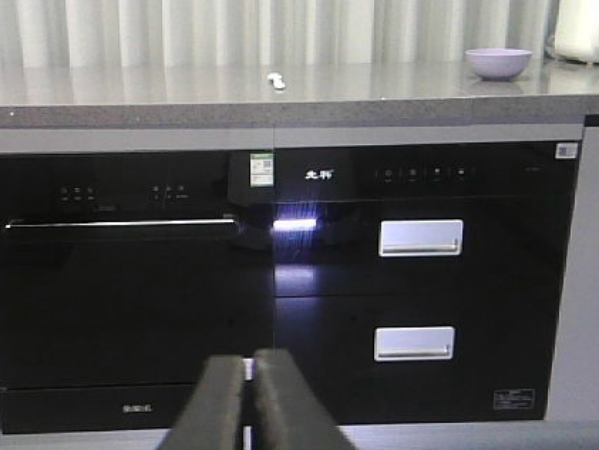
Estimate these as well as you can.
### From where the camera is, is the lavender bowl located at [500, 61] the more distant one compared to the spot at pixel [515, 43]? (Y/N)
N.

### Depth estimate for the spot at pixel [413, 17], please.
1.86 m.

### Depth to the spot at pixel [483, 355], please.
1.52 m.

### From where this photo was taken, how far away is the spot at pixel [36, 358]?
1.39 m.

